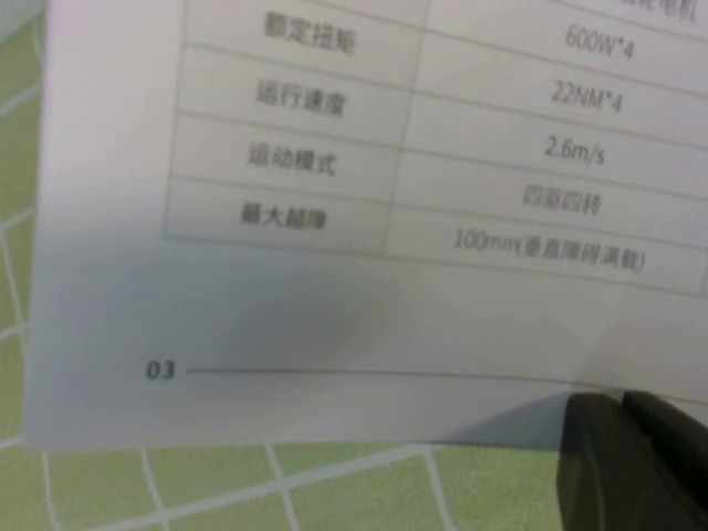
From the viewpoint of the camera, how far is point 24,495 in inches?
11.19

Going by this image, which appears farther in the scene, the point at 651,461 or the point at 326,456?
the point at 326,456

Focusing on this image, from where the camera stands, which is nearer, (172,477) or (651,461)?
(651,461)

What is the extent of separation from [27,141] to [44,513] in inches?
6.34

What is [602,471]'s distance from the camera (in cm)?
8.9

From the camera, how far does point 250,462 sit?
0.24 m

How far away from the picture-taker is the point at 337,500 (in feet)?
0.73

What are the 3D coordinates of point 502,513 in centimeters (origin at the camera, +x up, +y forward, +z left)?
(-7.1, 19.9, -4.5)

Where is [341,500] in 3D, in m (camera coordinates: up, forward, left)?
(-0.075, 0.222, 0.003)

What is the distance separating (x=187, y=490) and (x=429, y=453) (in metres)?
0.10

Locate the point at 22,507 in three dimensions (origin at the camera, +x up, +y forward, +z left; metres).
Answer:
(-0.098, 0.284, 0.138)

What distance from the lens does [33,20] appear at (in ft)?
0.98

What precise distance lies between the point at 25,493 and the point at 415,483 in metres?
0.17

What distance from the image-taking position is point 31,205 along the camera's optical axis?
0.30m

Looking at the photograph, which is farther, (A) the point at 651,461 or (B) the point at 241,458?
(B) the point at 241,458

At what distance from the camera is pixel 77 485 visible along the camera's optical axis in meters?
0.27

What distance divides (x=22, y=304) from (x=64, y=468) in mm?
74

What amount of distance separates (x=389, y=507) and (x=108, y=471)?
119 millimetres

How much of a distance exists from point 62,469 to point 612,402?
0.787ft

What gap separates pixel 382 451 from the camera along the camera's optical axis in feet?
0.71

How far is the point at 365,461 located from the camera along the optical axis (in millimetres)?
219
